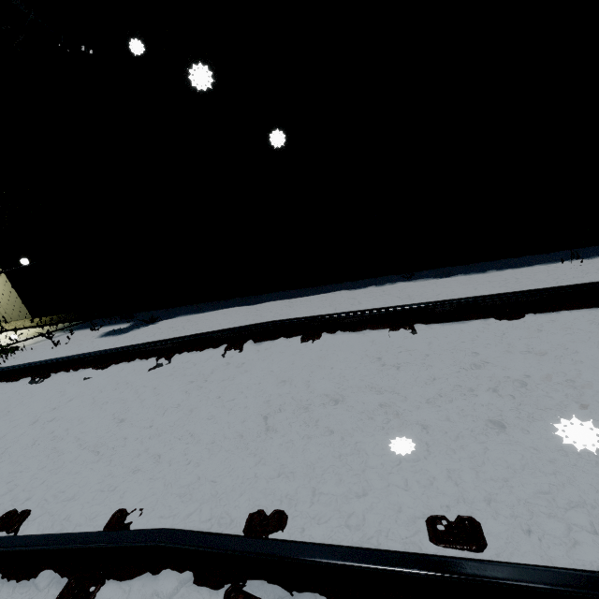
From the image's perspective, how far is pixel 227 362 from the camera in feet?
9.86

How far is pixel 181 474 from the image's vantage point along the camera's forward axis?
184 cm

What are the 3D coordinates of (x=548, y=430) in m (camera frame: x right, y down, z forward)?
(1.31, 0.69, 1.58)

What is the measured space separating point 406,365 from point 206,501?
5.35 feet

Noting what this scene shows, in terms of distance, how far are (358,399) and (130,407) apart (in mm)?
2051

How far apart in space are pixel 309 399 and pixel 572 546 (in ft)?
4.87

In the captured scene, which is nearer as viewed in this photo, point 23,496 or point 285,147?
point 23,496

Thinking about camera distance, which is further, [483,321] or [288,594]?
[483,321]

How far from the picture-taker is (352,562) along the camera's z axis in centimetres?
110

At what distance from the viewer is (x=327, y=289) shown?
4840mm

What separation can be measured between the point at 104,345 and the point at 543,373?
487 centimetres

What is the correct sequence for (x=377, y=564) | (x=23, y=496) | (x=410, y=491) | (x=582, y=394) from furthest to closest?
(x=23, y=496) > (x=582, y=394) > (x=410, y=491) > (x=377, y=564)

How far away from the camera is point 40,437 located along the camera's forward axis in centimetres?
259

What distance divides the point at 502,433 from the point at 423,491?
575 millimetres

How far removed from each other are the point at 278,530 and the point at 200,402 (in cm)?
134

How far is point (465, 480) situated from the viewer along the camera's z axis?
1435mm

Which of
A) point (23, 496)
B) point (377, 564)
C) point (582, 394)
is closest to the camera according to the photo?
point (377, 564)

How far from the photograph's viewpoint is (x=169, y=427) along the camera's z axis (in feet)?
7.64

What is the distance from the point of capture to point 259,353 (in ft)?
9.99

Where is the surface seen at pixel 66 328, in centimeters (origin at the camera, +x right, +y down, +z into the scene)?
(-516, 65, 665)

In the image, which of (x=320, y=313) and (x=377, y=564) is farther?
(x=320, y=313)

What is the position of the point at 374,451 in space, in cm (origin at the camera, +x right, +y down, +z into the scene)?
(43, 87, 171)

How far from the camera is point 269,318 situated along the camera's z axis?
378 centimetres
